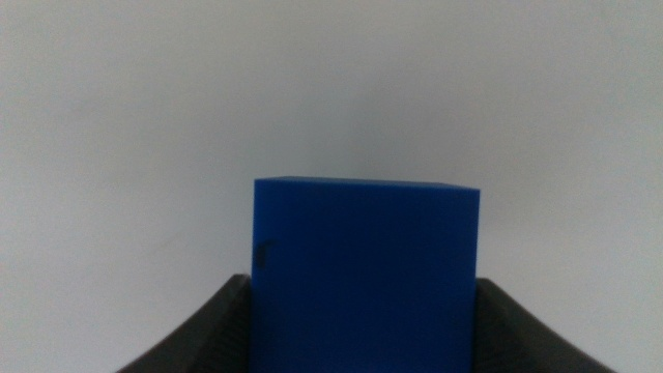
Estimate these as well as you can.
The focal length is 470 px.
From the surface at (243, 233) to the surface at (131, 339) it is 7 cm.
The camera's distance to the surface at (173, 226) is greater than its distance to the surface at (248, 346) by 8 cm.
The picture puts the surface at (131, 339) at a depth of 20 cm.
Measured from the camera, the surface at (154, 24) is 19 cm away.
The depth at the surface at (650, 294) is 19 cm.
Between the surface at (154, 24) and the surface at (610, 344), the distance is 23 cm.
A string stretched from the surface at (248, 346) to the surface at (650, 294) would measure 17 cm.
